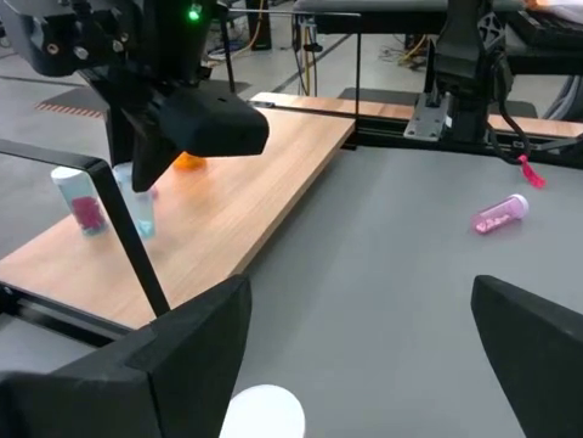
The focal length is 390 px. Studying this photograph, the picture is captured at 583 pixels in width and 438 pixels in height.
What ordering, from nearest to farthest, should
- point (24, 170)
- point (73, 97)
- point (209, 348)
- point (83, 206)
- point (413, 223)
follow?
point (209, 348), point (83, 206), point (413, 223), point (24, 170), point (73, 97)

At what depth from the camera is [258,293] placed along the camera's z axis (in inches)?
14.06

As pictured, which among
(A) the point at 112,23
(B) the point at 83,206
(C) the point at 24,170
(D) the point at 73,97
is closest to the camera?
(A) the point at 112,23

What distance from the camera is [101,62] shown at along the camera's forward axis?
22.2 cm

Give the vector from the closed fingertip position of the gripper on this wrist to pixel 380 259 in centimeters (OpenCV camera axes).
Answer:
(6.7, 2.0, 27.0)

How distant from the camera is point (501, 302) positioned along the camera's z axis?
0.285ft

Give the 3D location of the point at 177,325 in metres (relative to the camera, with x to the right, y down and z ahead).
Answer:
(-0.021, 0.020, 0.075)

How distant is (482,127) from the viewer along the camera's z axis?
0.518m

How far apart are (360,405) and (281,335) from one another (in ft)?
0.277

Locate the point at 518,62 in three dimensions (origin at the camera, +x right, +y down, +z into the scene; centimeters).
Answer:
(46.2, -31.9, 76.0)

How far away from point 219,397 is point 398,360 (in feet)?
0.772

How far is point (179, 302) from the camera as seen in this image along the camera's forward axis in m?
0.298

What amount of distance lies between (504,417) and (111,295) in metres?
0.294

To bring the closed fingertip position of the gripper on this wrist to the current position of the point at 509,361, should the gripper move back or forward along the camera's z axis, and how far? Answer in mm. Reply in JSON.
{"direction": "back", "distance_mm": 24}

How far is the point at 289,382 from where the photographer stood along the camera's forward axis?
0.933ft

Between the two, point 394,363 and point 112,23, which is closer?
point 112,23

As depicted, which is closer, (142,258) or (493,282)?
(493,282)

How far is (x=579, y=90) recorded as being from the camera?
133.4cm

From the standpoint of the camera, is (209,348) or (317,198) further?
(317,198)

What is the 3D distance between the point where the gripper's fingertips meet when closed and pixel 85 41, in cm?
19.6

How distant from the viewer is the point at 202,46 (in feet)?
0.846

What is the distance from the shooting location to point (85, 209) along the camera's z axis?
0.364 metres

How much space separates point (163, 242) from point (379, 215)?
22.6cm

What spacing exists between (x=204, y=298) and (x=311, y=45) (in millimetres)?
912

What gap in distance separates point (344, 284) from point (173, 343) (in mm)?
299

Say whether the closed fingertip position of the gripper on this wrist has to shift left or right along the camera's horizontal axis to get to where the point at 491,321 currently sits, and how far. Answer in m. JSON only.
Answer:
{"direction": "right", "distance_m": 0.028}

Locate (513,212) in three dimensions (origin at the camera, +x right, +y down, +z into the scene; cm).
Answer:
(24.1, -0.7, 40.6)
